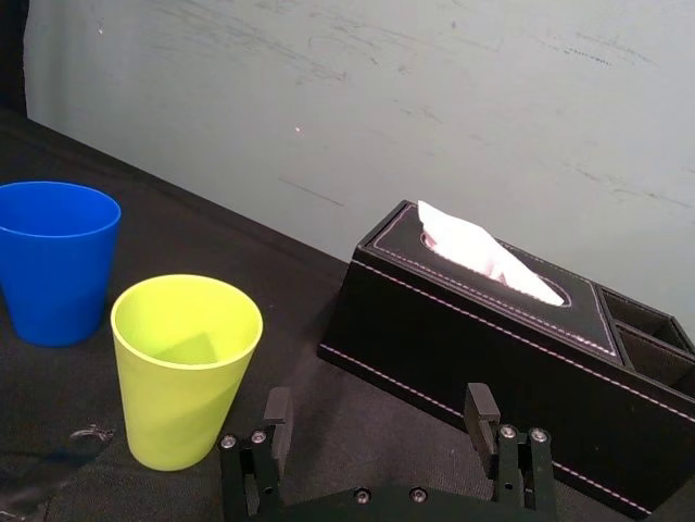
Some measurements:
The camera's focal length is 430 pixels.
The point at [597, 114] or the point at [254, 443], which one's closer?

the point at [254, 443]

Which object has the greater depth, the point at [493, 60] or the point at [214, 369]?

the point at [493, 60]

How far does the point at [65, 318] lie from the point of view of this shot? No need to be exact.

24 centimeters

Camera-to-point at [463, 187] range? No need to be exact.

63 centimeters

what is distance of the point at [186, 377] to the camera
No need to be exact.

17 centimeters

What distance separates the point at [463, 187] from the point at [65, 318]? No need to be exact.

53 centimeters

